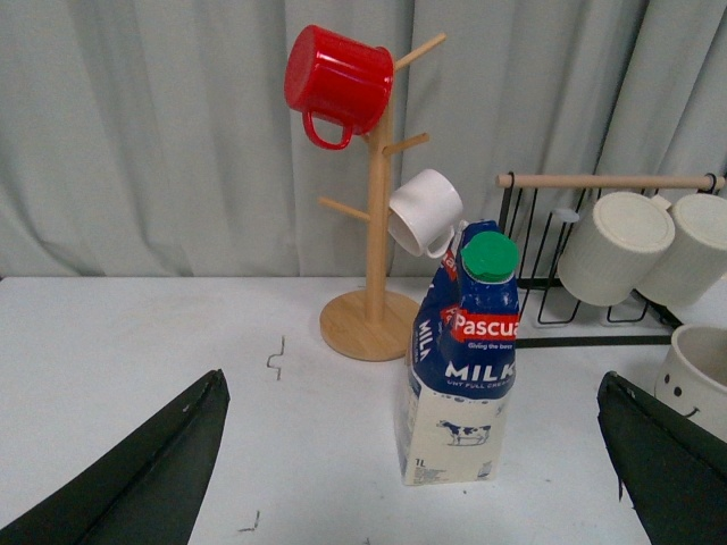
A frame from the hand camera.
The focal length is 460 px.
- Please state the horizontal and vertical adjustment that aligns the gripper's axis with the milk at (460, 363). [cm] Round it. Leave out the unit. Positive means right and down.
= +5, +11
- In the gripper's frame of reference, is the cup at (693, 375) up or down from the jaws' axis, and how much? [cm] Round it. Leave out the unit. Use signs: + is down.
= +17
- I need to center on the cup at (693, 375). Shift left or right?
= right
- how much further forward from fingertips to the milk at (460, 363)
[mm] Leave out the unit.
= 134
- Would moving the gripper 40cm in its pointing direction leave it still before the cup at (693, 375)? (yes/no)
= no
